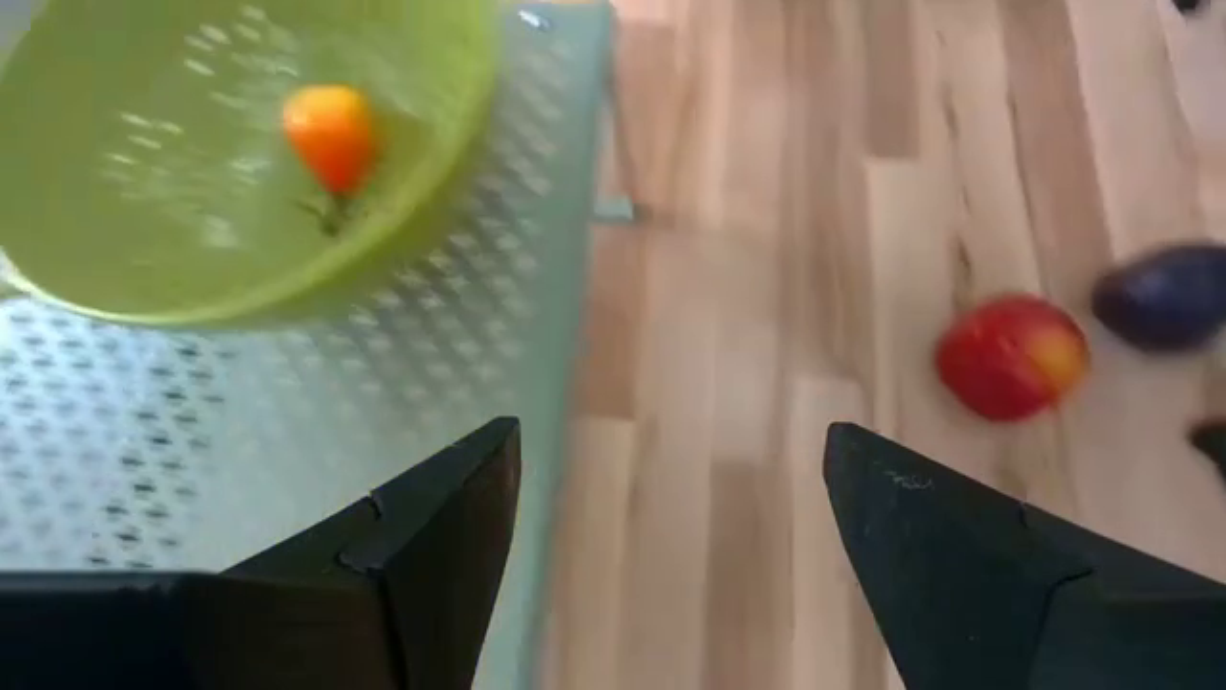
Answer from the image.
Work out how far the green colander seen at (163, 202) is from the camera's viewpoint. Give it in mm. about 203 mm
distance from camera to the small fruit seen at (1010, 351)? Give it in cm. about 28.2 cm
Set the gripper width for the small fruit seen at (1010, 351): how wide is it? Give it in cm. about 5.9 cm
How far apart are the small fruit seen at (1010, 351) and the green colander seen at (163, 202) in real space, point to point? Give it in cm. about 34.3 cm
